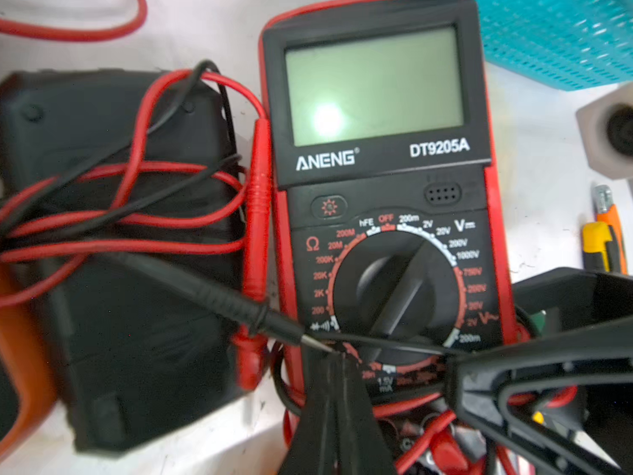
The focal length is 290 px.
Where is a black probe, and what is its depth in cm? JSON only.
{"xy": [224, 300], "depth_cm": 9.5}
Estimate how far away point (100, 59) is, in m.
0.13
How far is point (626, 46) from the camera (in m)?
0.21
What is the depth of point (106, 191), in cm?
8.7
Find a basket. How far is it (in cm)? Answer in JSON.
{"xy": [580, 26], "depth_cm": 19.1}
